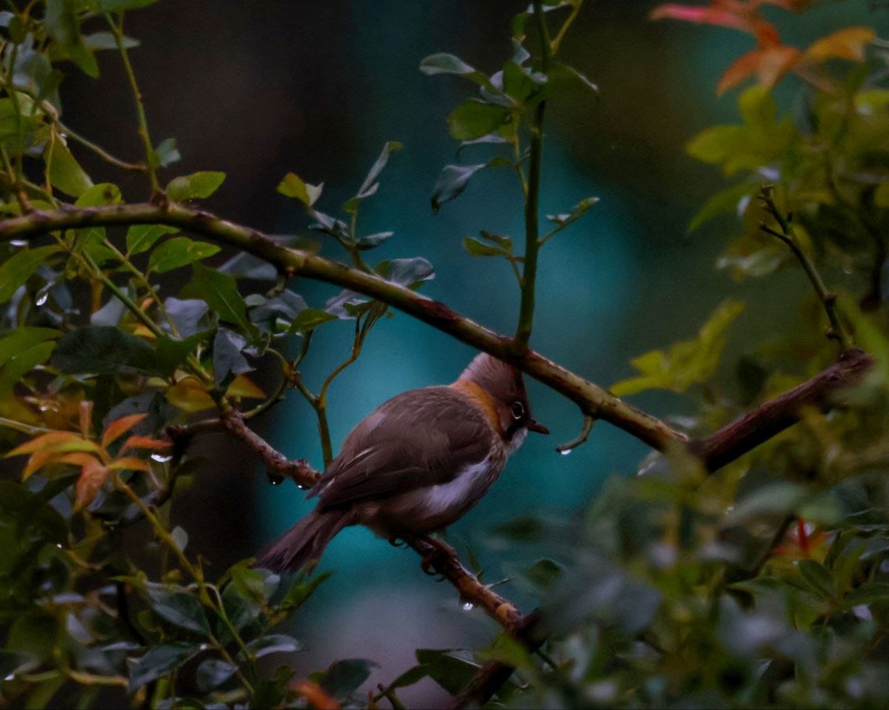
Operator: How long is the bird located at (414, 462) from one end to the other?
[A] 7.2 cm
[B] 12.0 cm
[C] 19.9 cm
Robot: B
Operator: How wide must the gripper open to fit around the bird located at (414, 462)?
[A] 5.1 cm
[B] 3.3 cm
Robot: A
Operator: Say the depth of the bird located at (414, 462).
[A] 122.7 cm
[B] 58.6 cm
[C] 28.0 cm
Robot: B
